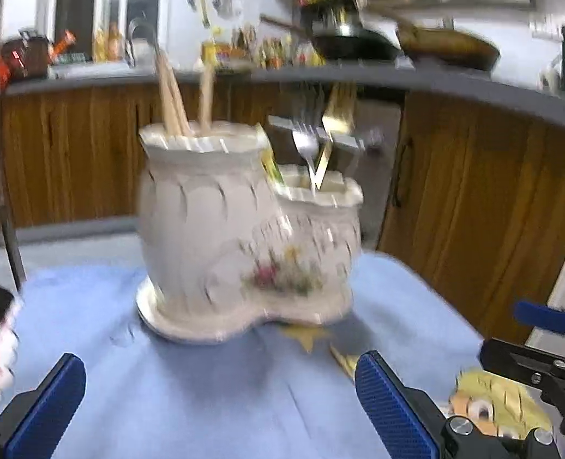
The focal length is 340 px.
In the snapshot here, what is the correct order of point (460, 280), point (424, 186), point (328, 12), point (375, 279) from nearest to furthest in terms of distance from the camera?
point (375, 279) → point (460, 280) → point (424, 186) → point (328, 12)

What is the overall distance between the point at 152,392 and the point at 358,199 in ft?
0.643

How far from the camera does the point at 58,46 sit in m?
1.478

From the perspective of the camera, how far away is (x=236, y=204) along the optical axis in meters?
0.196

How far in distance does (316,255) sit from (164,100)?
155 millimetres

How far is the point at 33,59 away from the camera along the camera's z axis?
1.097 metres

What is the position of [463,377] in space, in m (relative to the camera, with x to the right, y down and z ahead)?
(0.162, 0.118, 0.237)

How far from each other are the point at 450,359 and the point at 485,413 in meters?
0.065

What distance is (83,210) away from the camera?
136.7 cm

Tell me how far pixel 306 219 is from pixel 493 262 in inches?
16.72

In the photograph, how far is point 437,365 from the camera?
25.0cm

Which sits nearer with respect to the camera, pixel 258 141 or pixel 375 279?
pixel 258 141

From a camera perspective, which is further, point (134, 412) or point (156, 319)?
point (156, 319)

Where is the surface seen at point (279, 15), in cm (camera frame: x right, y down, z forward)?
(4.5, -127.1, 171.3)

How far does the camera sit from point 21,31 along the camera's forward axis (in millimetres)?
1050

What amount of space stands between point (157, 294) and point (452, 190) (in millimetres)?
527

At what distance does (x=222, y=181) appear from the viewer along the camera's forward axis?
7.46 inches

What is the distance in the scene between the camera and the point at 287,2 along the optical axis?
5.557 ft

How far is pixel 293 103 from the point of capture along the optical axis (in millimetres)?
1019

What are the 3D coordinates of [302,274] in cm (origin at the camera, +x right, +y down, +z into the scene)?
(1.5, 3.2, 24.0)

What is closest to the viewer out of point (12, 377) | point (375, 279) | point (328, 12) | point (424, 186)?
point (12, 377)

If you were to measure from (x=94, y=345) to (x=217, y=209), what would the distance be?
0.444 feet

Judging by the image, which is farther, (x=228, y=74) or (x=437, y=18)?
(x=228, y=74)
